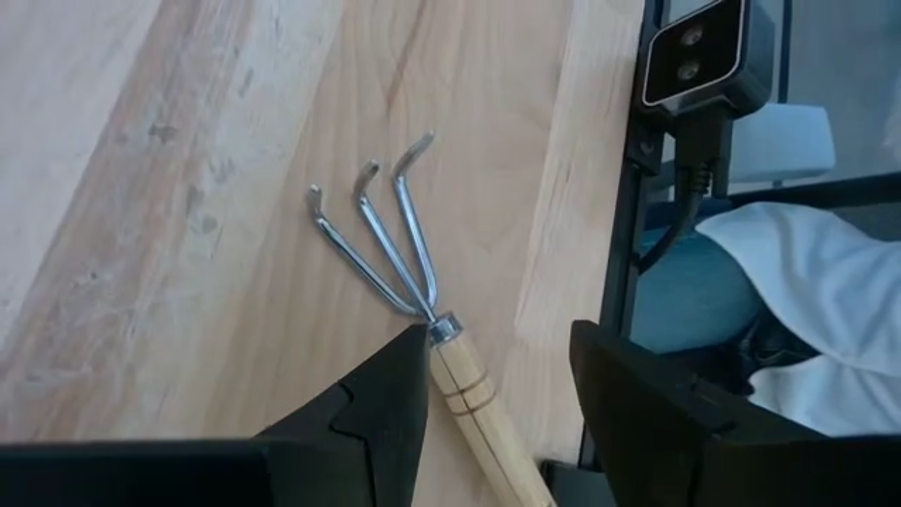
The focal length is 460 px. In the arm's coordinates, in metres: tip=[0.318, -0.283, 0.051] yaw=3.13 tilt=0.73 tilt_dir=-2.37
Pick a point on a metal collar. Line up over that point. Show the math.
Metal collar: at (444, 331)
Going straight down, the gripper lands at: (401, 333)
Offset right in the picture ≈ 0.009 m
Offset up in the picture ≈ 0.001 m
Picture right, in the arm's axes = (cos(yaw), sin(yaw)) = (cos(3.13), sin(3.13)) = (-1.000, 0.012)
Picture up, in the arm's axes = (-sin(yaw), cos(yaw)) = (-0.012, -1.000)
Move = offset right · picture right + offset up · picture up = 0.009 · (-1.000, 0.012) + 0.001 · (-0.012, -1.000) = (-0.009, -0.001) m
New position = tip + move = (0.318, -0.283) + (-0.009, -0.001) = (0.309, -0.284) m
Distance to move = √((-0.009)² + (-0.001)²) = 0.009 m
Lined up to begin with (within 0.02 m)? 0.009 < 0.02, so yes
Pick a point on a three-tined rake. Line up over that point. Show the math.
Three-tined rake: at (382, 240)
Going straight down, the gripper lands at: (401, 333)
Offset right in the picture ≈ -0.008 m
Offset up in the picture ≈ 0.031 m
Picture right, in the arm's axes = (cos(yaw), sin(yaw)) = (cos(3.13), sin(3.13)) = (-1.000, 0.012)
Picture up, in the arm's axes = (-sin(yaw), cos(yaw)) = (-0.012, -1.000)
Move = offset right · picture right + offset up · picture up = -0.008 · (-1.000, 0.012) + 0.031 · (-0.012, -1.000) = (0.008, -0.031) m
New position = tip + move = (0.318, -0.283) + (0.008, -0.031) = (0.326, -0.314) m
Distance to move = √(0.008² + (-0.031)²) = 0.032 m
Lined up to begin with (within 0.02 m)? 0.032 ≥ 0.02, so no
